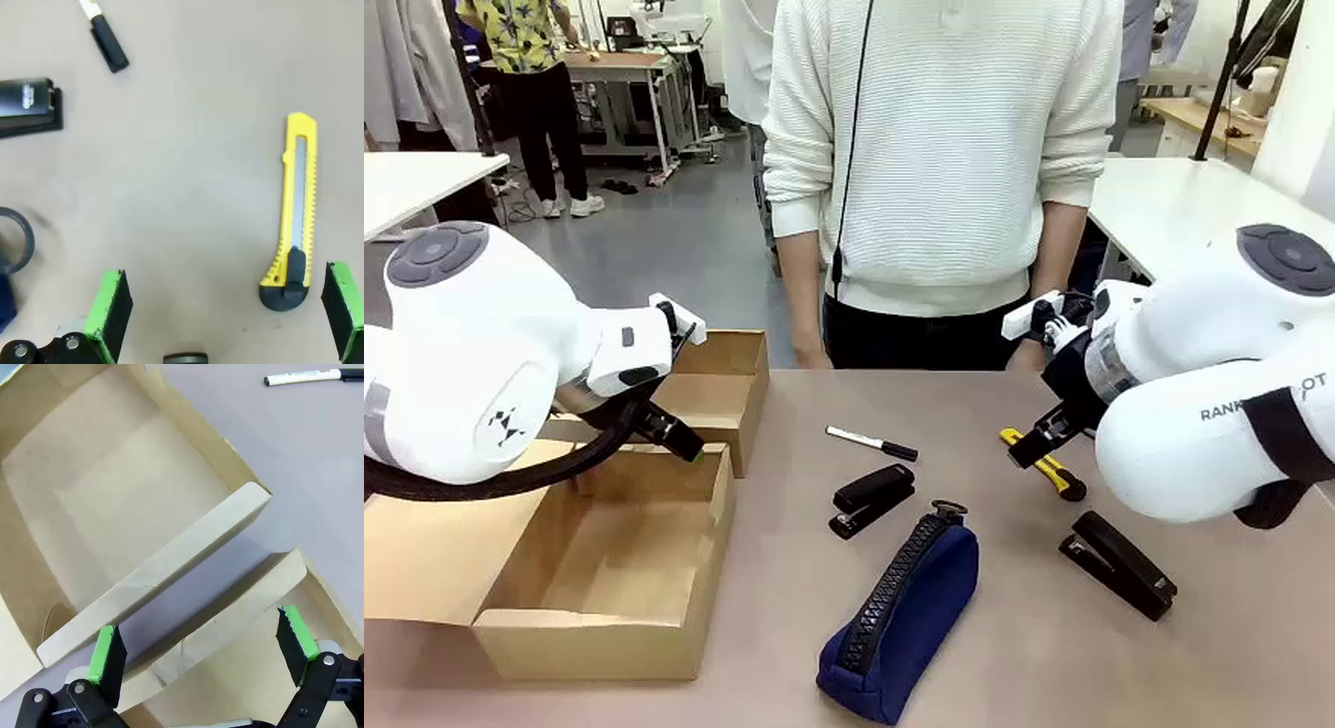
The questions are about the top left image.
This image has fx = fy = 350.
- depth reading for the point at (172, 247): 0.24 meters
- dist the knife near (296, 209) to the point at (233, 278): 0.07 meters
- distance the point at (172, 247) to the point at (52, 306): 0.10 meters
- the knife near (296, 209) observed depth: 0.25 meters
- lens-to-point at (259, 278) distance: 0.24 meters
